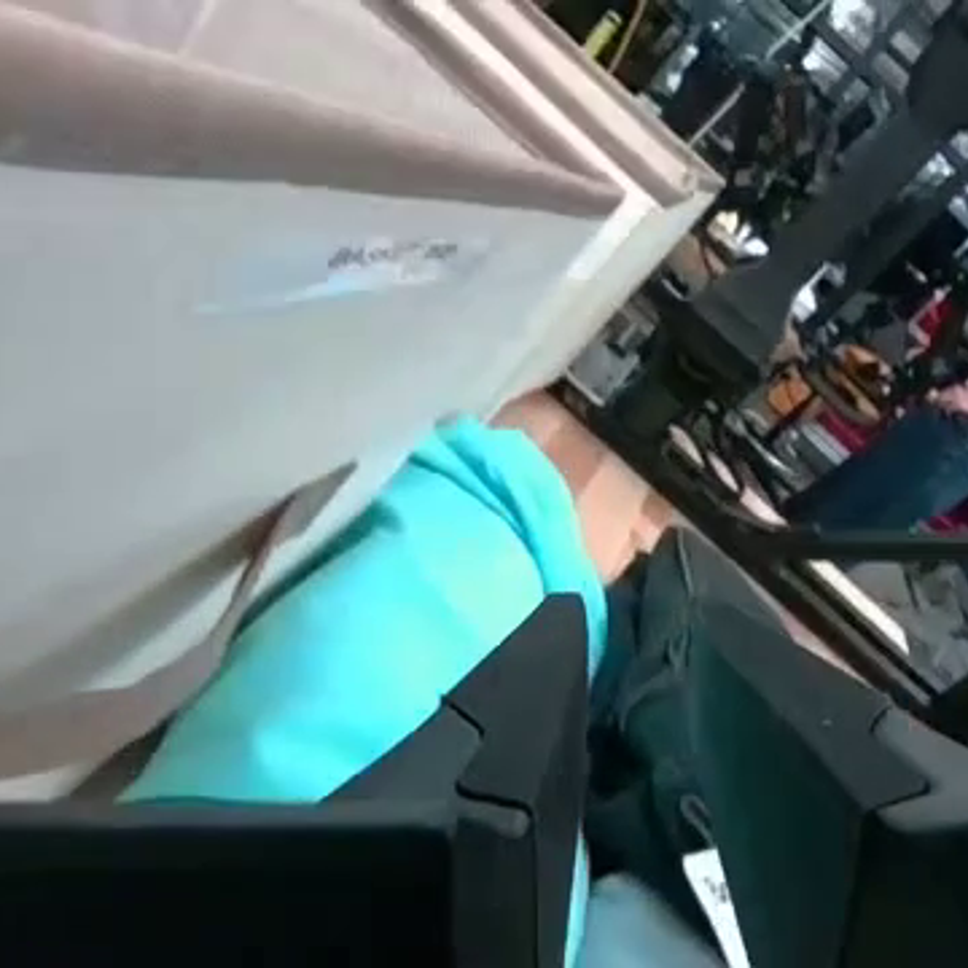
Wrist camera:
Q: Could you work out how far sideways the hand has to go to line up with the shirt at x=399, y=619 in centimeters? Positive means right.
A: -5.9
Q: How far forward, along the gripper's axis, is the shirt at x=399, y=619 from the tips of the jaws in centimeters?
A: 14.8
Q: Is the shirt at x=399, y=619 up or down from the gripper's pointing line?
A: down
